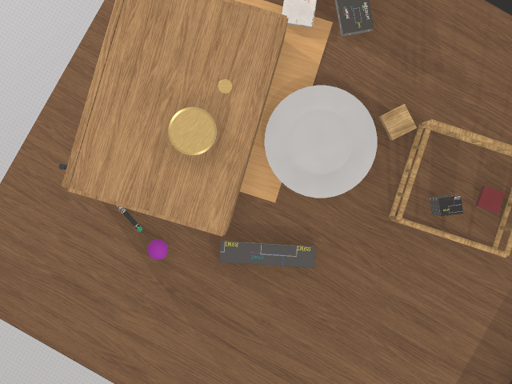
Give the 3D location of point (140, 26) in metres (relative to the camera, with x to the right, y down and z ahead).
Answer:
(-0.204, -0.293, 3.222)

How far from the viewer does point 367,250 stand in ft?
12.42

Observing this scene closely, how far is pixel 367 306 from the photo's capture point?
3.79m

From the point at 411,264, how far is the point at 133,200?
792mm

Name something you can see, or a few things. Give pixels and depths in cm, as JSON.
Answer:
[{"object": "cube", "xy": [398, 122], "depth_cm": 372.9}, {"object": "box", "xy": [446, 205], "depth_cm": 359.1}]

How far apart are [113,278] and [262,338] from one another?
33.3 cm

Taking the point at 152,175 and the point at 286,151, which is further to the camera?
the point at 286,151

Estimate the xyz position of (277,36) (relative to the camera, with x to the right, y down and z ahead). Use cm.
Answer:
(3.7, -27.5, 322.2)

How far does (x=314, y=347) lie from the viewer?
378.9 centimetres

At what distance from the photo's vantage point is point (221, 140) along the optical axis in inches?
126.91

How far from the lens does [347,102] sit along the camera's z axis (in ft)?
12.37

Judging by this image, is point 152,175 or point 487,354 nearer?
point 152,175

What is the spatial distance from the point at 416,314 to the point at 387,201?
0.24 metres

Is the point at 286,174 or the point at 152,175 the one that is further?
the point at 286,174

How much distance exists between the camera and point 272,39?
3.22 metres

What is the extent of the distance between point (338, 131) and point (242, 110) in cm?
58.9

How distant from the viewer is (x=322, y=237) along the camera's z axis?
3787mm

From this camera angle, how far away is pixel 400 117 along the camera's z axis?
146.81 inches
